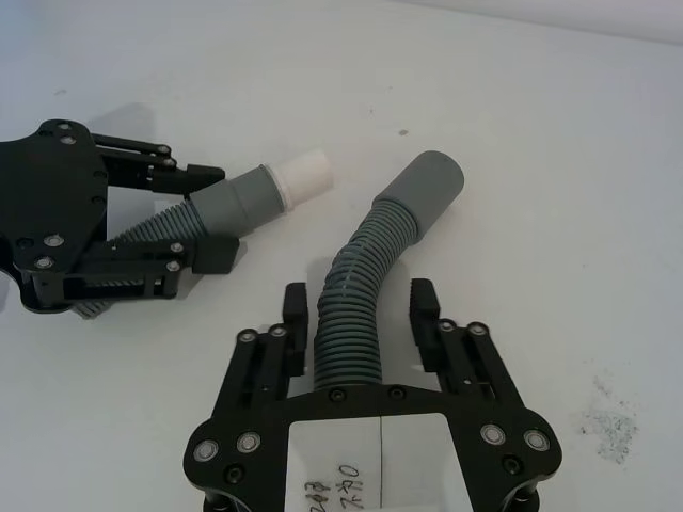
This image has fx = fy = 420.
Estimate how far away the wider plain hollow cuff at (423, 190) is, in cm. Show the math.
Real span: about 2.4 cm
Edges: (403, 170), (443, 211)
Span in the image = sqrt((443 - 403)^2 + (211 - 170)^2) = 57 px
Distance = focal length * real span / span in the image = 420 * 2.4 / 57 = 17.7 cm
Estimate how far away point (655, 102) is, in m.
0.252
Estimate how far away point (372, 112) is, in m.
0.246
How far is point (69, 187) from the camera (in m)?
0.144
